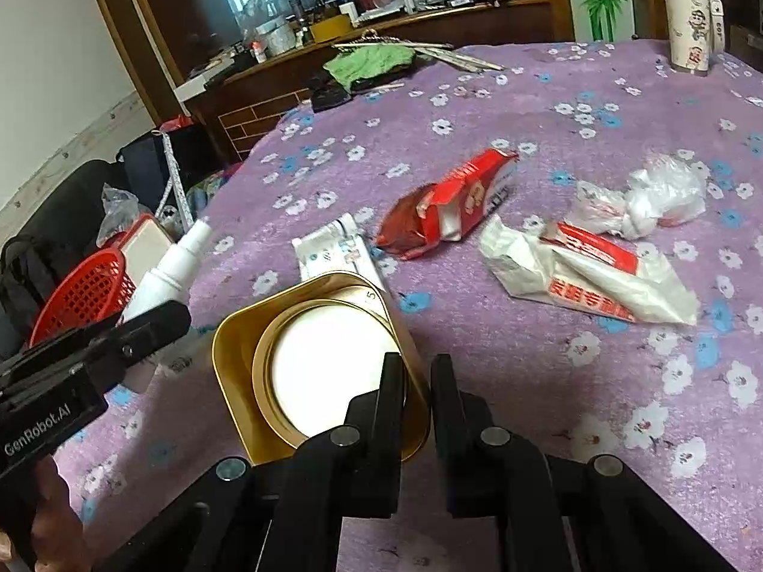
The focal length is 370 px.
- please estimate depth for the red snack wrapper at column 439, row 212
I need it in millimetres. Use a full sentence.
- The red snack wrapper at column 439, row 212 has a depth from the camera of 221 mm.
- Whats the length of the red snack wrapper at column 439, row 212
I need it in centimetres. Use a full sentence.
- The real-world length of the red snack wrapper at column 439, row 212 comes to approximately 11.1 cm.
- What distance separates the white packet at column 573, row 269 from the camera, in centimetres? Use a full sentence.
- The z-distance from the camera to the white packet at column 573, row 269 is 17.9 cm.
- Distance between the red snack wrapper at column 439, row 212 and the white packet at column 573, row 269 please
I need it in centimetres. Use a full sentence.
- As the crow flies, the red snack wrapper at column 439, row 212 to the white packet at column 573, row 269 is 8.6 cm.
